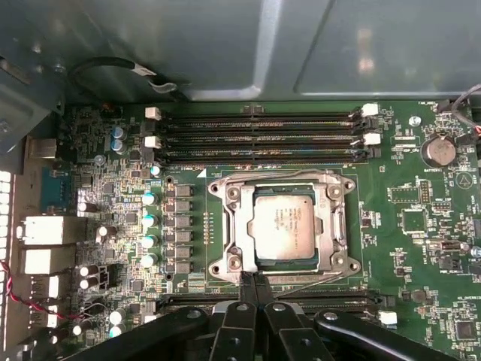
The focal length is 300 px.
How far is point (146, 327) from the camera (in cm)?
9.4
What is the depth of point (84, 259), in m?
0.207
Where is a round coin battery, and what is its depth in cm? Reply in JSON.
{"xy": [437, 150], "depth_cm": 21.1}
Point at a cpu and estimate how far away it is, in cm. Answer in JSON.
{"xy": [285, 226], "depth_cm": 20.3}
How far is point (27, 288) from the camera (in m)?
0.186
